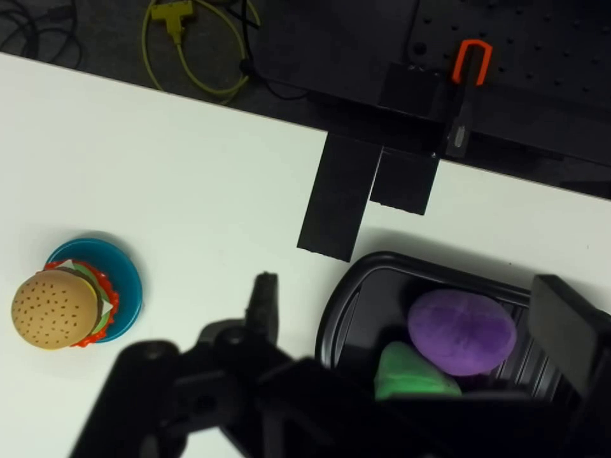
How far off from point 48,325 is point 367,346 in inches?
10.79

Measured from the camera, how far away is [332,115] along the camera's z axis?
0.466 m

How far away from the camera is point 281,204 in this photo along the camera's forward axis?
1.408 feet

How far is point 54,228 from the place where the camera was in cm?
45.2

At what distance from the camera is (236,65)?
120.3cm

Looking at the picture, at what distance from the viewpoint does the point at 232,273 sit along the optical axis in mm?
439

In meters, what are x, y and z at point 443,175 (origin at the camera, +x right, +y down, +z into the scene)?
(0.122, -0.047, 0.410)

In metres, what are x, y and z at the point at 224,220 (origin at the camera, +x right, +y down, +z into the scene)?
(-0.076, -0.008, 0.436)

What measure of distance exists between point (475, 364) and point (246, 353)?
301 mm

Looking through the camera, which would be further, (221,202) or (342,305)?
(221,202)

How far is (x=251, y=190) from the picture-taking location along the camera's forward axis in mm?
431

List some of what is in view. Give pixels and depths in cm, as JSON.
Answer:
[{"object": "purple toy", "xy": [463, 332], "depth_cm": 35.6}, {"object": "green toy", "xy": [409, 376], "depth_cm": 36.9}, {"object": "toy burger", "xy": [56, 310], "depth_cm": 39.2}]

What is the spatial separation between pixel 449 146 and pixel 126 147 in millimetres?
296

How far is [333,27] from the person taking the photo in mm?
452

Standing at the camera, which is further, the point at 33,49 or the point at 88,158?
the point at 33,49

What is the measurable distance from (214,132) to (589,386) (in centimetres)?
38.5

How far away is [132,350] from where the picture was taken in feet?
0.354

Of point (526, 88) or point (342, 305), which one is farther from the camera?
point (526, 88)
